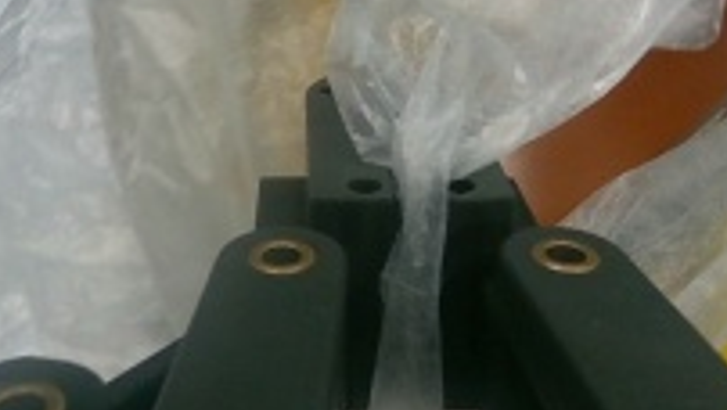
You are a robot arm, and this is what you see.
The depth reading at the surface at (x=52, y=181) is 21 centimeters.
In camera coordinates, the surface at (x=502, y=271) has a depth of 8 centimeters.
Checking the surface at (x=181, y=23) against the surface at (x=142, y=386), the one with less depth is the surface at (x=142, y=386).
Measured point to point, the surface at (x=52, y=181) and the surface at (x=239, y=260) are 15 centimeters apart.
